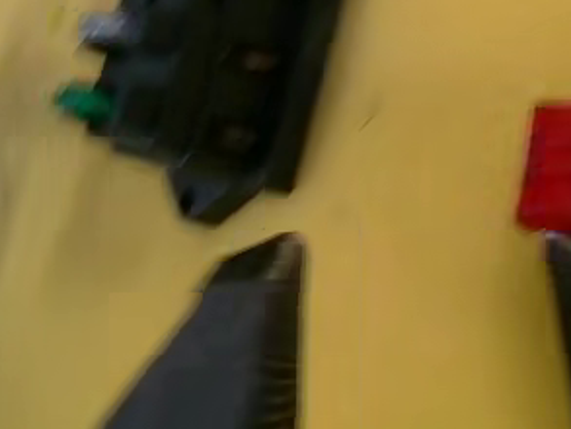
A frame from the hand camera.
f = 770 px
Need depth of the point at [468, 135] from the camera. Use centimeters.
11.5

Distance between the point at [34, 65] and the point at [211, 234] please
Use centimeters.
14.0

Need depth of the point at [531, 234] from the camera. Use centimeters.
10.2

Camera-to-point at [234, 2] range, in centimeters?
14.5

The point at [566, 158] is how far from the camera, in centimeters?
9.8

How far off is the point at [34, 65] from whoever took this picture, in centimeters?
27.4

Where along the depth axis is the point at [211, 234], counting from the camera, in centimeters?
16.7

